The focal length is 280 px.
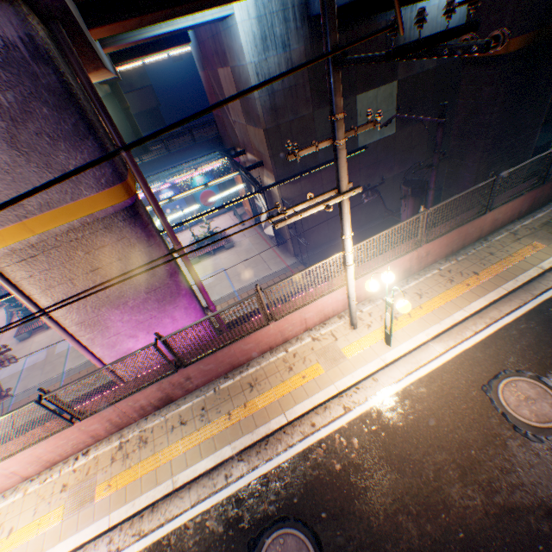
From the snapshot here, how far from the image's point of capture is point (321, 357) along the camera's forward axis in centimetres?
739

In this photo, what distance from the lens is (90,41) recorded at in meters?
5.94

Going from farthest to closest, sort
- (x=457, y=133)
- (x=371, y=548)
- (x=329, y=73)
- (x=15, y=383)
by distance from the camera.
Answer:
(x=15, y=383) → (x=457, y=133) → (x=371, y=548) → (x=329, y=73)

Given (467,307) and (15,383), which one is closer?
(467,307)

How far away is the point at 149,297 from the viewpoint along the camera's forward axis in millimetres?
7320

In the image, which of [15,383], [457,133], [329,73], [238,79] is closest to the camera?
[329,73]

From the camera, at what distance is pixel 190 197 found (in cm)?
2731

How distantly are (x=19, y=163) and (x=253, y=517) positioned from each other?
309 inches

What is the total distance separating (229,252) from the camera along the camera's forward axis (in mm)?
23672

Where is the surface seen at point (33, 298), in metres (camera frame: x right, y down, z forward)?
(-5.52, 0.52, 6.28)

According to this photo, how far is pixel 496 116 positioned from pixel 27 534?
16.7 metres

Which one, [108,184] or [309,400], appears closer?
[108,184]

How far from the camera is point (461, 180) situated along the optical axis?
10711 millimetres

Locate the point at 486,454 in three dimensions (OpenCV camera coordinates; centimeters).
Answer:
(402, 341, 529)

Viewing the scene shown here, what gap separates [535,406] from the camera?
567 centimetres

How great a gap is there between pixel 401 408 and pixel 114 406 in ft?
22.0

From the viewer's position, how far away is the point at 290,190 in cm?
1797

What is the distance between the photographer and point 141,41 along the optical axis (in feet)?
39.5

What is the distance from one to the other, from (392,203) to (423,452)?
2026 cm

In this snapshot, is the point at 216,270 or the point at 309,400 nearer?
the point at 309,400

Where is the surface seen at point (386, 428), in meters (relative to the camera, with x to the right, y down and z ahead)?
(2.41, 3.31, 5.99)

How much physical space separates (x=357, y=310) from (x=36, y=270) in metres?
8.01

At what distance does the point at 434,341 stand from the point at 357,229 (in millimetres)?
15733
